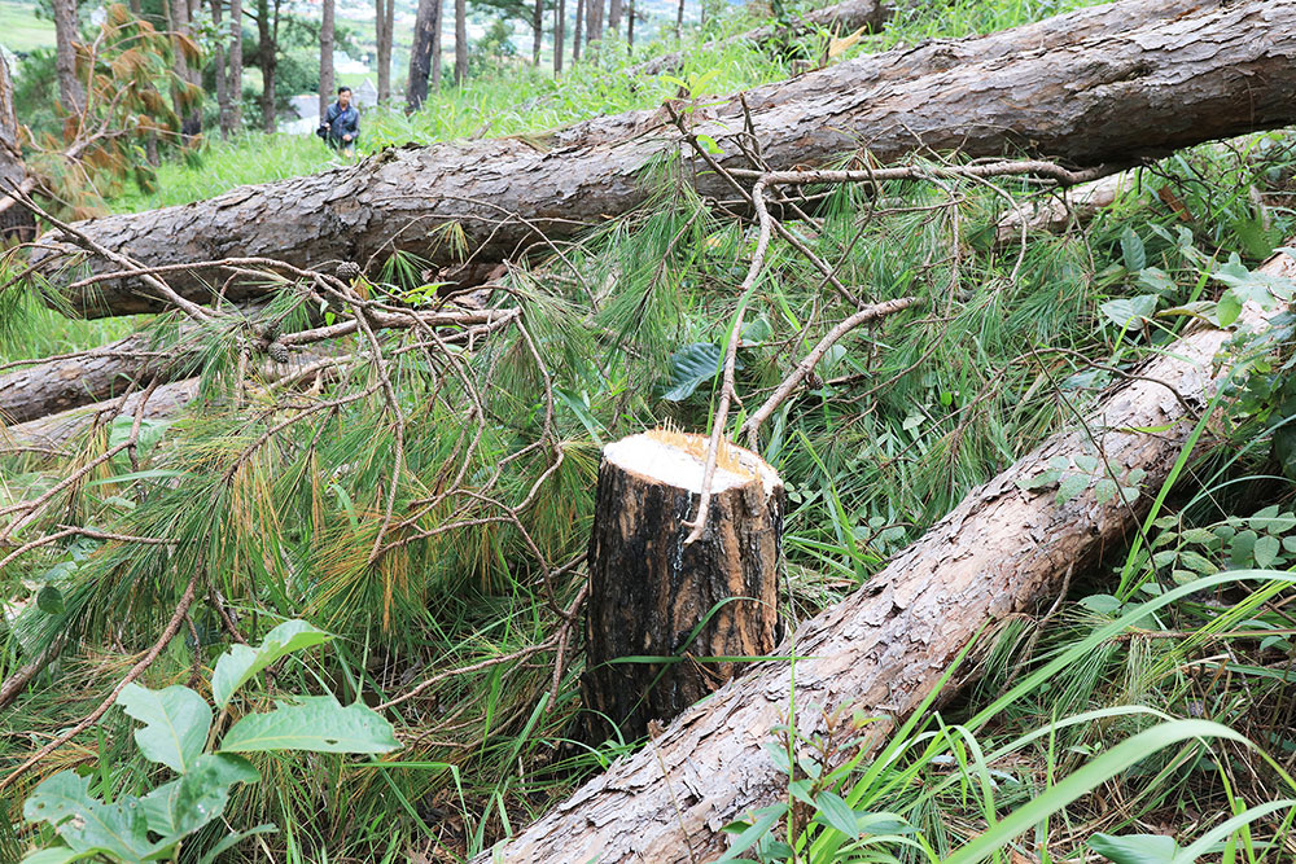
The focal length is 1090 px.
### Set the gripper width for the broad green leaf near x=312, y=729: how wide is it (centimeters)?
Roughly 5.0 cm

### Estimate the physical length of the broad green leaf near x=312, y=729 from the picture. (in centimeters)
Roughly 15.0 cm

